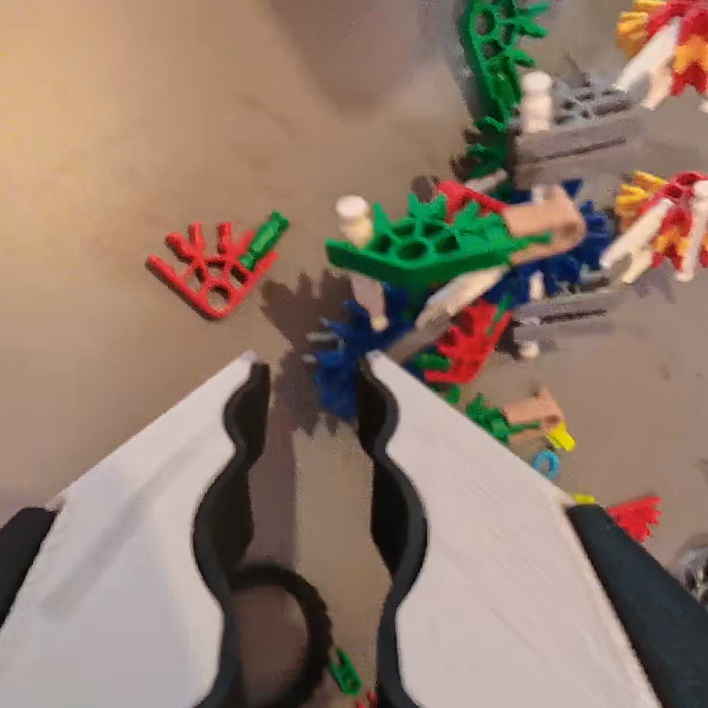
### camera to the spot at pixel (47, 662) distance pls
roughly 2.7 in

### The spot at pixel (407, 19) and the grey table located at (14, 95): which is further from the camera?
the spot at pixel (407, 19)

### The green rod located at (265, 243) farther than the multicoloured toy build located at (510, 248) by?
roughly 1.7 in

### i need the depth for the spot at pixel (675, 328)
roughly 10.5 in

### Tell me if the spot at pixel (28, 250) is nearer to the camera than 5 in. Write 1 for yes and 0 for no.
0

